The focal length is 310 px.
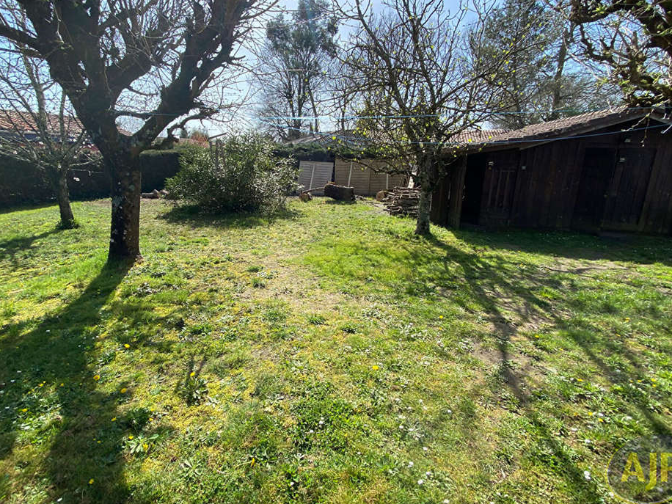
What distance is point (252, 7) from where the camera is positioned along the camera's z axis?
419cm

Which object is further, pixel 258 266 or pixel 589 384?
pixel 258 266

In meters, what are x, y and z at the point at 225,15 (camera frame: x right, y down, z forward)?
(-1.57, -3.34, 4.05)

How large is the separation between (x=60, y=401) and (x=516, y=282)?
234 inches

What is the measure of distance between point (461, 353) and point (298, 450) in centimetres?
189

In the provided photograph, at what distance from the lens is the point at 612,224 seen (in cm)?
955

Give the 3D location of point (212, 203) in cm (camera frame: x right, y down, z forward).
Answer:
(-425, -168, 1011)

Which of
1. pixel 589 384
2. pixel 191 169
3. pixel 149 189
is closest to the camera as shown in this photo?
pixel 589 384

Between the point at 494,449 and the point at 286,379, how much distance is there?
1580mm

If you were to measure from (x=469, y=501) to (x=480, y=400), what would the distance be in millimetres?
894

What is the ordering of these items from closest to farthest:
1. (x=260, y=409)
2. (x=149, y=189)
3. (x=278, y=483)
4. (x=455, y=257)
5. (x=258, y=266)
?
(x=278, y=483), (x=260, y=409), (x=258, y=266), (x=455, y=257), (x=149, y=189)

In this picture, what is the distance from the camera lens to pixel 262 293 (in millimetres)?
4400

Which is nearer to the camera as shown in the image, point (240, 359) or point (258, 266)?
point (240, 359)

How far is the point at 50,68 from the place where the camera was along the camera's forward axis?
3.73 m

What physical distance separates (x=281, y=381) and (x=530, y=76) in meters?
10.5

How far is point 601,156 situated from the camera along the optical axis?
9649 mm

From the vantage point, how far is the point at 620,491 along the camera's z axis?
1917mm

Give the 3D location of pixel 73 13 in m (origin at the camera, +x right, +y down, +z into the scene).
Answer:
(-3.32, -3.01, 3.51)

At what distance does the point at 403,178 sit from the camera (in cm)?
1727

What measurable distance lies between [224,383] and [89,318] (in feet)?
7.08

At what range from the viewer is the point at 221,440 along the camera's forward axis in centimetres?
210

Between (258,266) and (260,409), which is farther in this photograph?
(258,266)

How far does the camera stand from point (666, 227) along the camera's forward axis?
30.0ft
